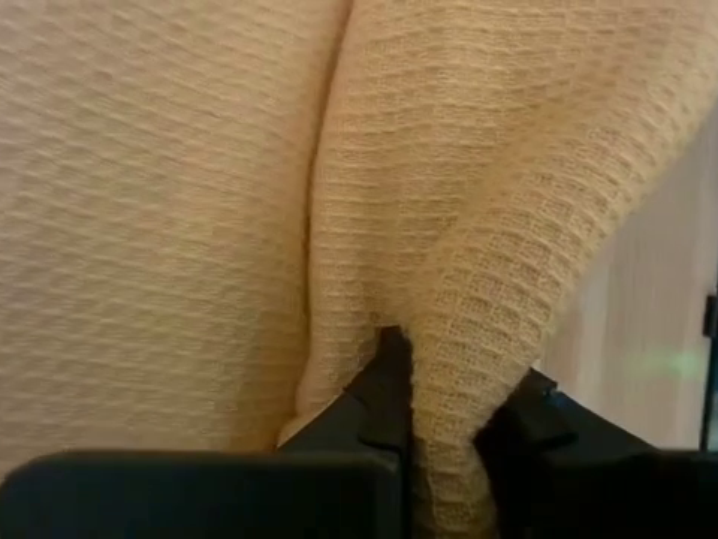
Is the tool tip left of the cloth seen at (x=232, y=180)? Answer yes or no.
No.
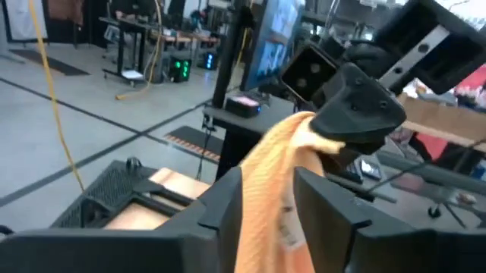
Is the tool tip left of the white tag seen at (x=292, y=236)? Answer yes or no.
Yes.
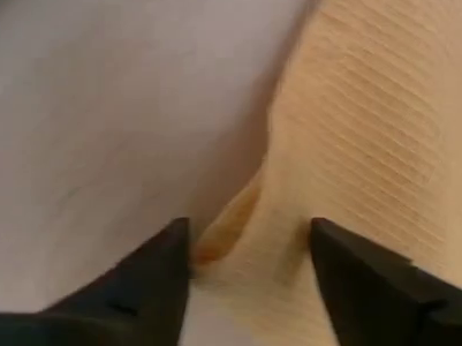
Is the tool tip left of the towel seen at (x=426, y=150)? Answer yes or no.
Yes.
